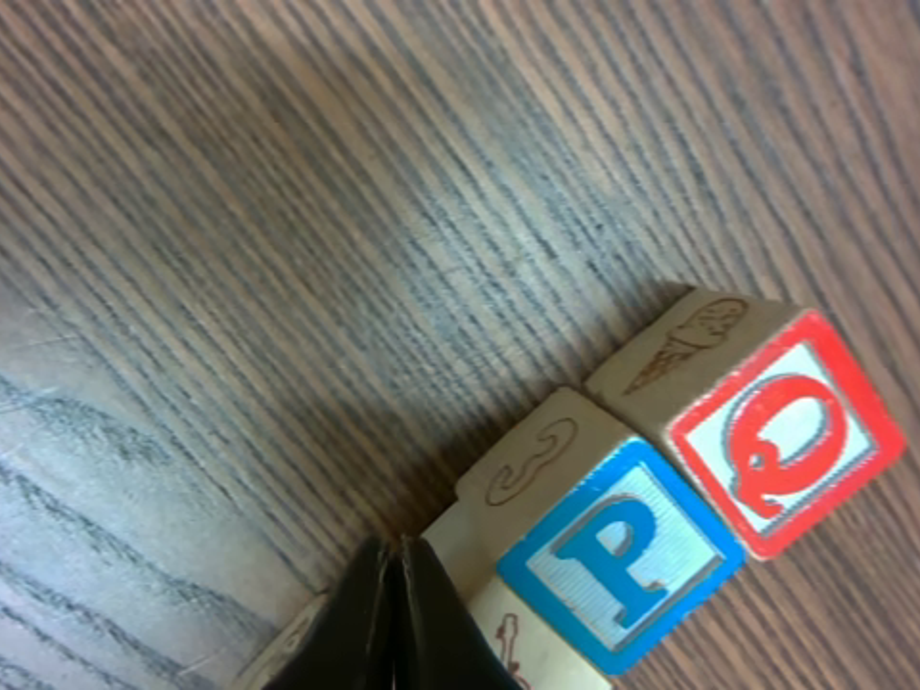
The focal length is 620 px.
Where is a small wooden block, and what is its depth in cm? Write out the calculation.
Position in the image: (735, 382)
Edges: (688, 472), (832, 328)
Apparent size = sqrt((832 - 688)^2 + (472 - 328)^2) = 204 px
Real size ≈ 2.9 cm
Depth = focal length * real size / apparent size = 620 * 2.9 / 204 = 8.8 cm
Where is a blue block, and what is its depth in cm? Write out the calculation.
Position in the image: (629, 554)
Edges: (551, 625), (694, 493)
Apparent size = sqrt((694 - 551)^2 + (625 - 493)^2) = 195 px
Real size ≈ 2.9 cm
Depth = focal length * real size / apparent size = 620 * 2.9 / 195 = 9.2 cm
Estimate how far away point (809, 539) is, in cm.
13.0
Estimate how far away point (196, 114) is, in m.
0.104
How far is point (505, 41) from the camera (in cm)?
10.7
